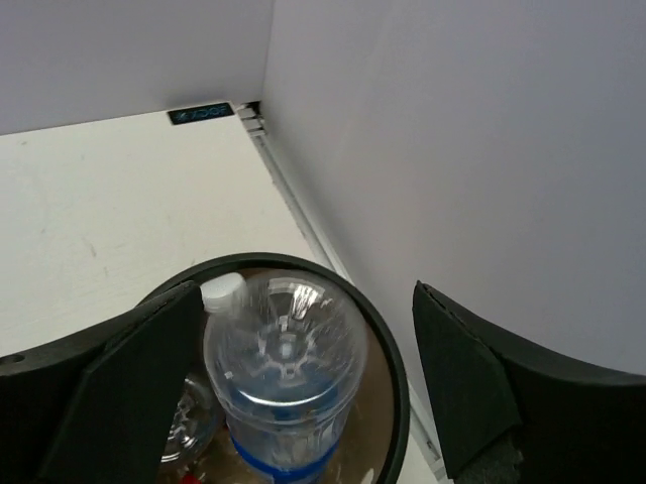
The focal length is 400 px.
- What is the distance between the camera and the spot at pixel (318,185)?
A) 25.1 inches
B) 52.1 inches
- A)
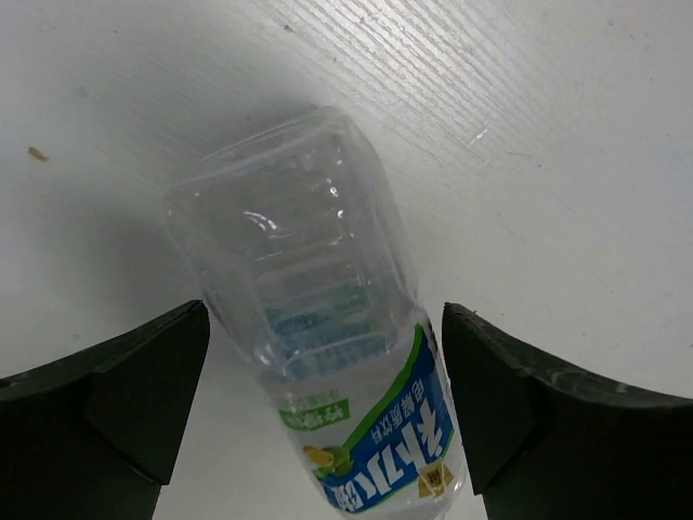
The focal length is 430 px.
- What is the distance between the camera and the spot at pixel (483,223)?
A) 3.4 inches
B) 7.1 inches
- B)
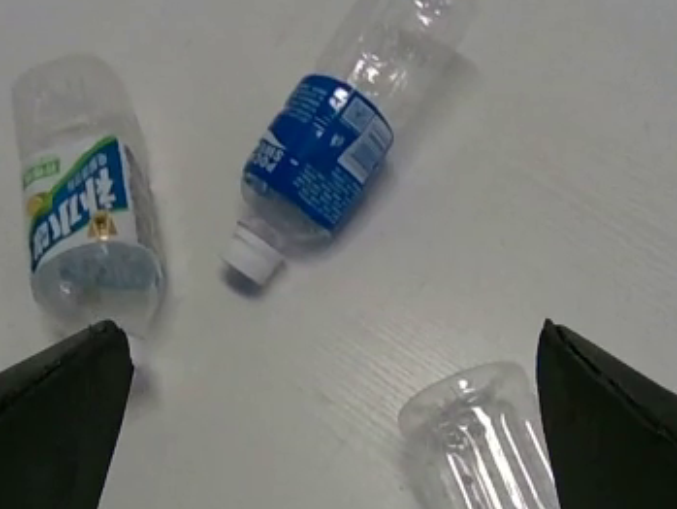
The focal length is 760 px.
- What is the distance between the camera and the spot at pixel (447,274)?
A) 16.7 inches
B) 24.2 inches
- A)
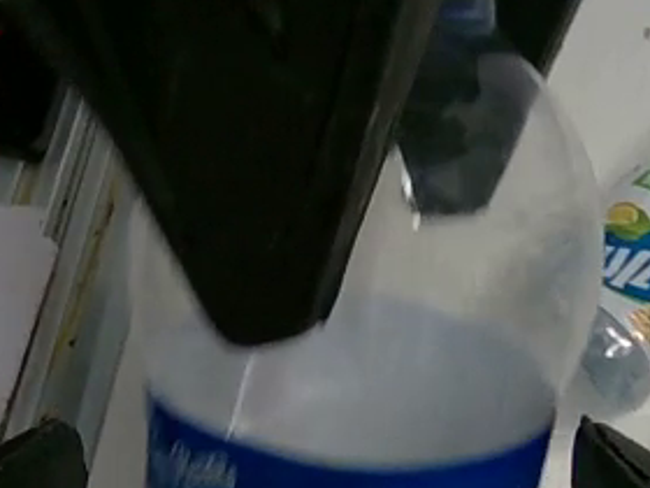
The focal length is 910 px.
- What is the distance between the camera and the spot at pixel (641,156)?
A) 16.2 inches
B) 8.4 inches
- A)
